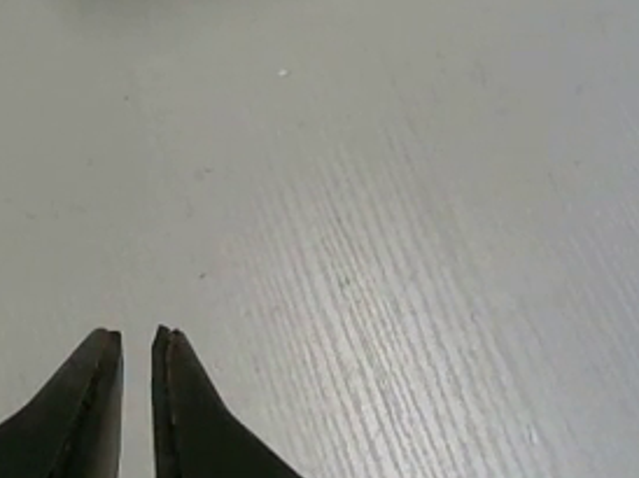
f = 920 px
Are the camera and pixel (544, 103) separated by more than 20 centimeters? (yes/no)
Yes.
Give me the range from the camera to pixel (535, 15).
38.7 centimeters.
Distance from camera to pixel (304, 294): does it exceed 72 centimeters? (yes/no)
No.
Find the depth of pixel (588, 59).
38.1 centimeters.
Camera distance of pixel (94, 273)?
34.0 centimeters.
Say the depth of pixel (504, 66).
37.8 centimeters.
